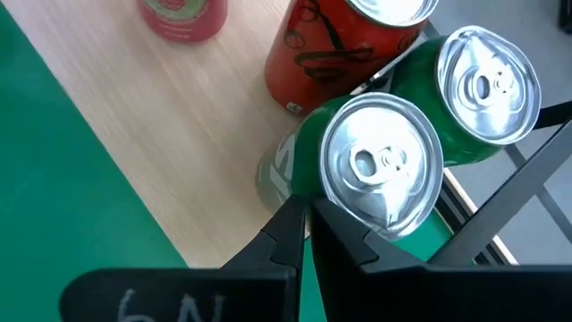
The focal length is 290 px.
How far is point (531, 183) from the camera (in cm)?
11.1
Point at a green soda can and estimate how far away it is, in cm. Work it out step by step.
Position in the image: (466, 76)
Endpoints: (432, 39), (509, 143)
Apparent size = √((509 − 432)² + (143 − 39)²) = 129 px
Real size ≈ 5.8 cm
Distance from the camera = focal length × real size / apparent size = 290 × 5.8 / 129 = 13.0 cm
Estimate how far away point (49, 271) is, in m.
0.217
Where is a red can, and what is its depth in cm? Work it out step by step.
Position in the image: (188, 21)
Endpoints: (147, 21), (224, 21)
Apparent size = 224 − 147 = 77 px
Real size ≈ 5.4 cm
Distance from the camera = focal length × real size / apparent size = 290 × 5.4 / 77 = 20.3 cm
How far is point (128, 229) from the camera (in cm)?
23.4
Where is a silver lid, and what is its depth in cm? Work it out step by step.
Position in the image: (382, 153)
Endpoints: (329, 122), (436, 196)
Apparent size = √((436 − 329)² + (196 − 122)²) = 130 px
Real size ≈ 5.2 cm
Distance from the camera = focal length × real size / apparent size = 290 × 5.2 / 130 = 11.6 cm
